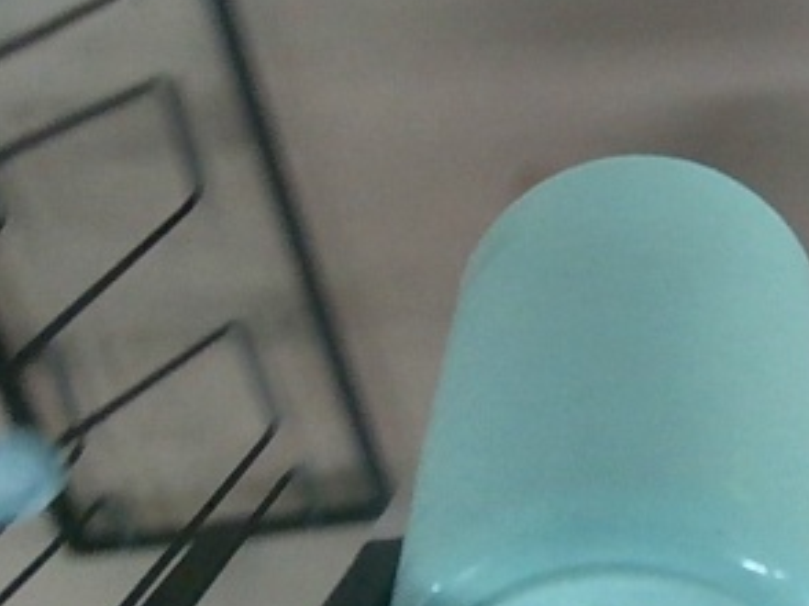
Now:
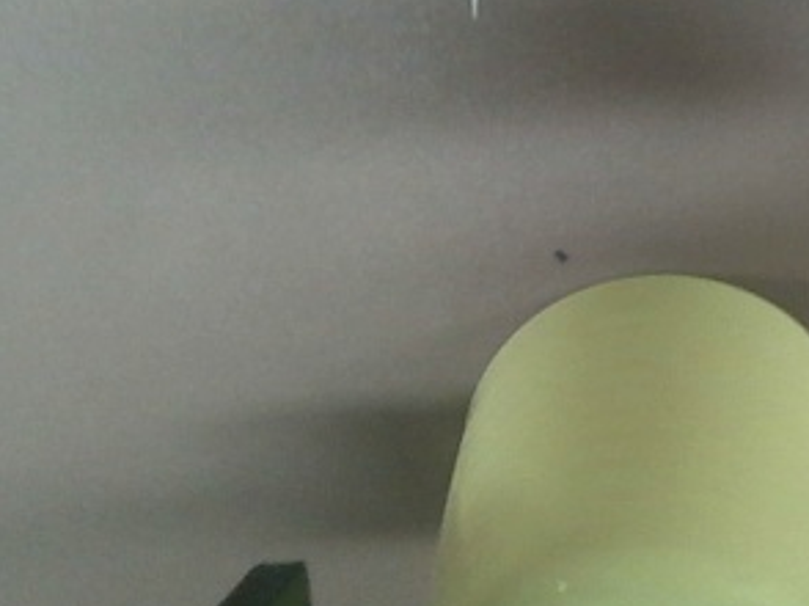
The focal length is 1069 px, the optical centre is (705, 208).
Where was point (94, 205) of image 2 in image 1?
out of view
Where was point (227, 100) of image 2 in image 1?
out of view
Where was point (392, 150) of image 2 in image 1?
out of view
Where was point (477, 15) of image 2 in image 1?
out of view
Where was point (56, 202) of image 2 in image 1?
out of view
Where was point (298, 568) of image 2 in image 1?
on the gripper
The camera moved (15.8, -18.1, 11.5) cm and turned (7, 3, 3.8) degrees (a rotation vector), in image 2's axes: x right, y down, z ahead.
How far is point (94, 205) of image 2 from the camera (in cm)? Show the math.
Same point in image 1: out of view, so can't triangulate
Depth ≈ 19.2 cm
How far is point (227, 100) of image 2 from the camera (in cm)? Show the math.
Same point in image 1: out of view, so can't triangulate
Depth ≈ 18.8 cm
